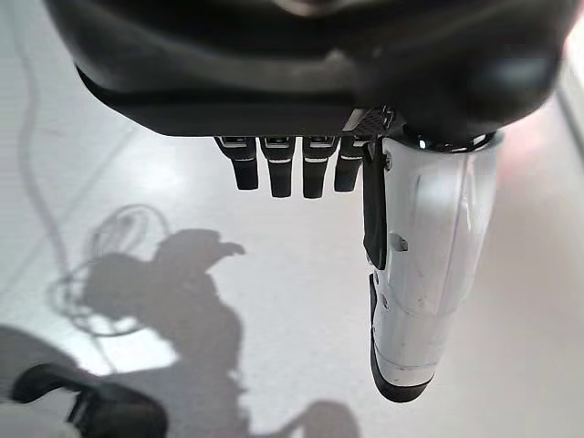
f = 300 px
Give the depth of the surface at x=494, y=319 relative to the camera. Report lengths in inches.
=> 26.8
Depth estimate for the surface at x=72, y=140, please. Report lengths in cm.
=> 36.2
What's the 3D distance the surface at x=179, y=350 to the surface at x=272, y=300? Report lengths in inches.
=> 5.2
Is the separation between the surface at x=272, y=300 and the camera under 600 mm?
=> Yes.
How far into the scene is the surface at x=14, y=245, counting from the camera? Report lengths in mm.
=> 306
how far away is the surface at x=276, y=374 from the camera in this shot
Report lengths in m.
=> 0.392
